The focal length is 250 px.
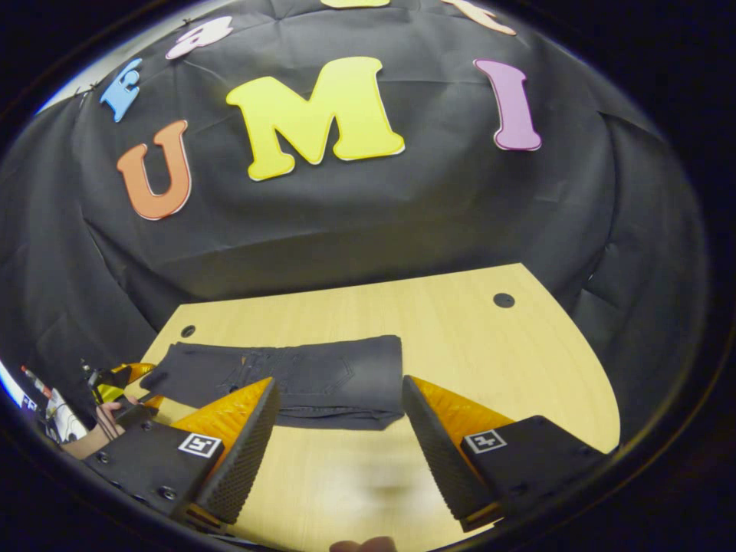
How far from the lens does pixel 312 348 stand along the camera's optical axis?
45.4 centimetres

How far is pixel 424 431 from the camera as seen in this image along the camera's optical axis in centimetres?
9.8

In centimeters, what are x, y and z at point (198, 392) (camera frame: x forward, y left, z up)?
(35.9, 33.4, -27.1)

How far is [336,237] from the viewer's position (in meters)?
0.560

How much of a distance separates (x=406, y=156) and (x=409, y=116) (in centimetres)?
10.4

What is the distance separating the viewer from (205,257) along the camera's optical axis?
0.574 meters

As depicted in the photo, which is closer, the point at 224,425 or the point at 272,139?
the point at 224,425

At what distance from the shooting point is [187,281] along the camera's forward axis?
0.617 meters

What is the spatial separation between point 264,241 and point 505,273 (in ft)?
2.074

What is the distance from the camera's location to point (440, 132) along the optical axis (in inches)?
16.45

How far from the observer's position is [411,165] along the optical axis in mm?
462

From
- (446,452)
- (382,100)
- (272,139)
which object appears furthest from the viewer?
(272,139)

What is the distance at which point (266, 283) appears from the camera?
644 mm

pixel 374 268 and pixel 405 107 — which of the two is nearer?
pixel 405 107

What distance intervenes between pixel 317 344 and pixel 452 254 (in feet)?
1.343

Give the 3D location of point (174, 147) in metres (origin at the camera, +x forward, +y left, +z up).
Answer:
(0.398, 0.475, 0.384)

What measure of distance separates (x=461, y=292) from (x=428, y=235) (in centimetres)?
17.0
